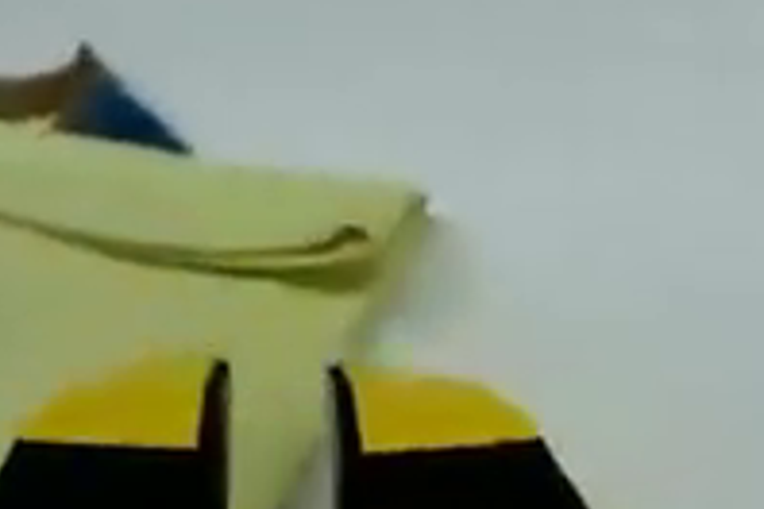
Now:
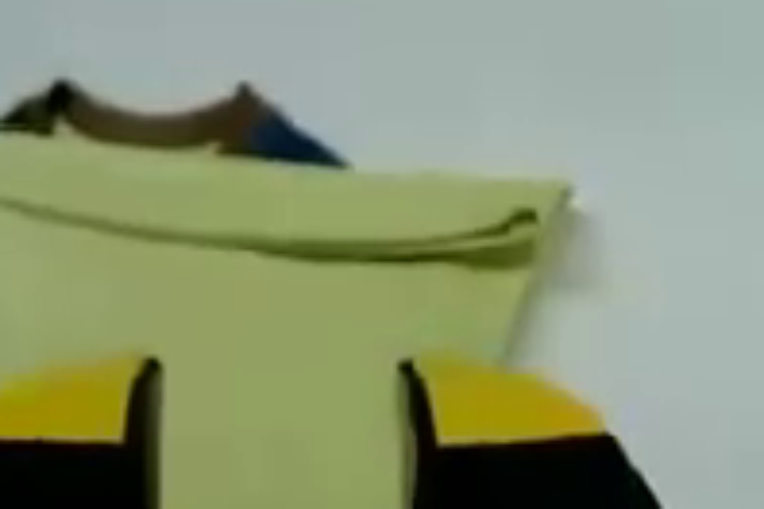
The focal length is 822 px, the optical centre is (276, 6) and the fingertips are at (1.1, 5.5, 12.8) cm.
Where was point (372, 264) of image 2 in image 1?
[201, 272]
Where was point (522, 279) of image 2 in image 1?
[357, 300]
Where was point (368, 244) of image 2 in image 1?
[203, 250]
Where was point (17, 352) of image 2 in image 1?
out of view
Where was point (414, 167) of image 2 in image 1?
[259, 158]
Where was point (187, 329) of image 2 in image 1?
[25, 322]
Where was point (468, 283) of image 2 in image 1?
[296, 300]
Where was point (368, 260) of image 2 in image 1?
[198, 268]
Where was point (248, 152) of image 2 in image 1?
[91, 130]
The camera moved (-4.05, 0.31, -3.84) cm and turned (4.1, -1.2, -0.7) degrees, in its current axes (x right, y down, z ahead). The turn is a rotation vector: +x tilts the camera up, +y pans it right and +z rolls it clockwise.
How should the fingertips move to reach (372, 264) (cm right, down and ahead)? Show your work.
In image 1: (201, 272)
Lens distortion: small
Without the rotation = (201, 272) rotated by (-4.1, 1.2, 0.7) degrees = (213, 337)
Parallax in x = 213 - 372 = -159 px
Pixels from centre = 213 - 276 = -63 px
Depth = (focal length × move right - pixels from centre × move ahead) / parallax = (822 × (-4.05) - (-63) × (-3.84)) / (-159) = (-3329.1 - 241.92) / (-159) = -3571.02 / (-159) = 22.5 cm
Right of the camera ≈ 2.7 cm
Down from the camera ≈ 7.4 cm
From the fingertips = (right, down, depth) - fingertips = (2.7, 7.4, 22.5) - (1.1, 5.5, 12.8) = (1.6, 1.9, 9.7) cm
Is that point where the fingertips would close? no
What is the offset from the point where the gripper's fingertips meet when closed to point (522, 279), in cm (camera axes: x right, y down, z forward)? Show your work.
In image 1: (357, 300)
Lens distortion: too large to triangulate
Depth ≈ 18.9 cm
Right of the camera ≈ 6.1 cm
Down from the camera ≈ 6.8 cm
From the fingertips = (right, down, depth) - fingertips = (6.1, 6.8, 18.9) - (1.1, 5.5, 12.8) = (5.0, 1.3, 6.1) cm
Is that point where the fingertips would close? no
